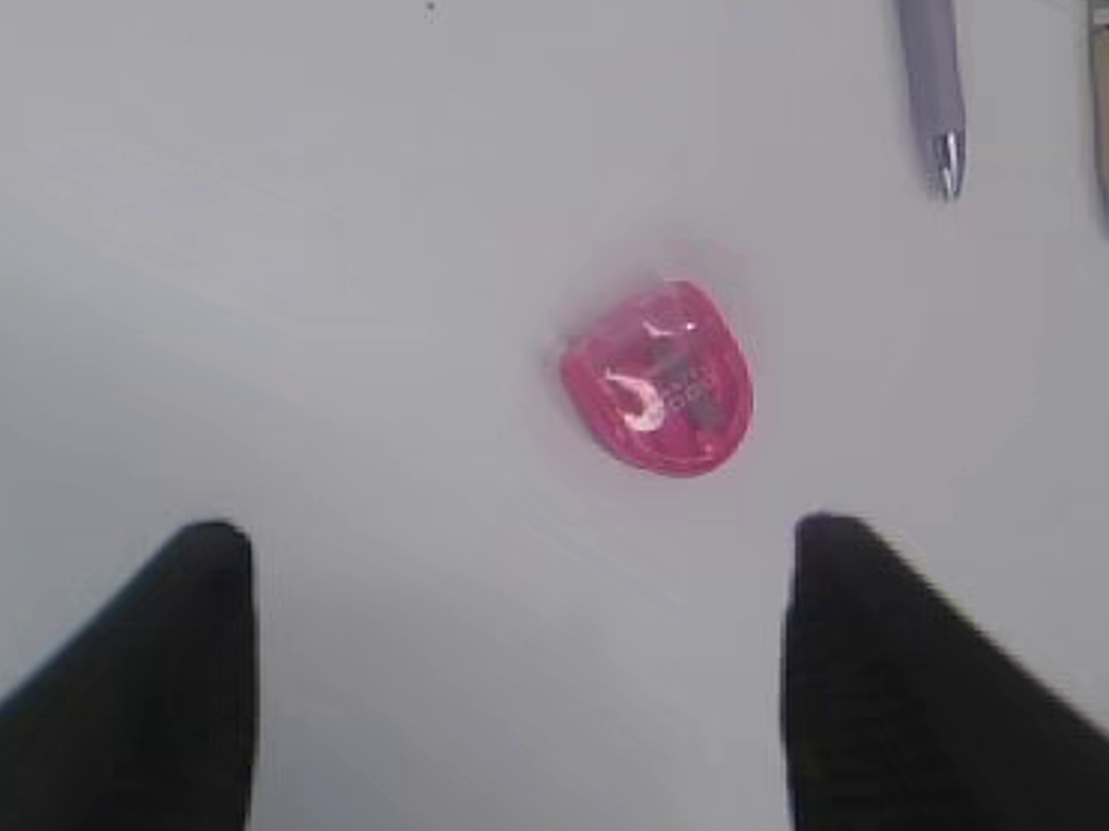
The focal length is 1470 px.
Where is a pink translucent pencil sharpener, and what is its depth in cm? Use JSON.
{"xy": [659, 375], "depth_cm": 32.5}
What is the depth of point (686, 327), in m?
0.329
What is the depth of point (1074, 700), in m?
0.369
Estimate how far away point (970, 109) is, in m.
0.366
